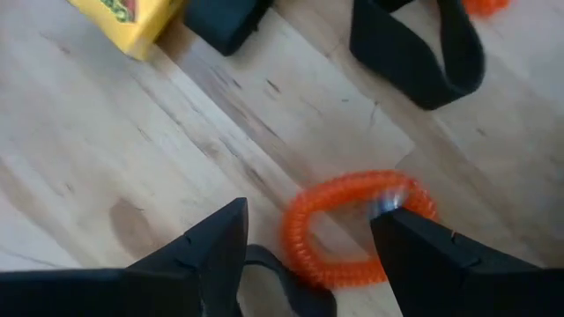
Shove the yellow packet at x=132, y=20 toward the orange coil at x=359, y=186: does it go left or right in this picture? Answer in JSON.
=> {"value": "right"}
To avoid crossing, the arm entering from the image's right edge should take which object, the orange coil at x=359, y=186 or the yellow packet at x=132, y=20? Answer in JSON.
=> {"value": "the orange coil"}
